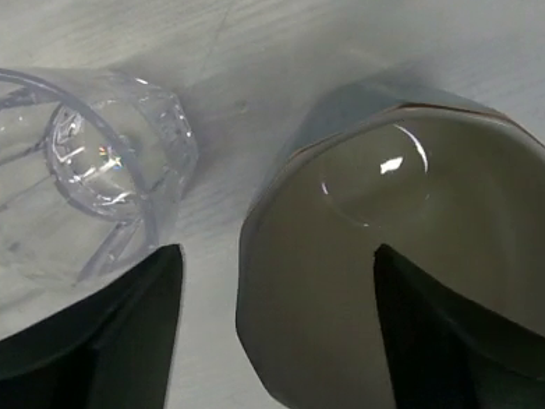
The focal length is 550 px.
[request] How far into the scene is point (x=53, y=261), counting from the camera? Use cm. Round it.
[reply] Approximately 25 cm.
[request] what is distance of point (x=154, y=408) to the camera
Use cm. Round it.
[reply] Approximately 12 cm.
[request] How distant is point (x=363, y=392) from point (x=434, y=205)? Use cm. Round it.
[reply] Approximately 9 cm.
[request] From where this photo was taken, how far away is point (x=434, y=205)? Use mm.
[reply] Approximately 198 mm.
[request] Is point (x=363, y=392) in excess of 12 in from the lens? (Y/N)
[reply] N.
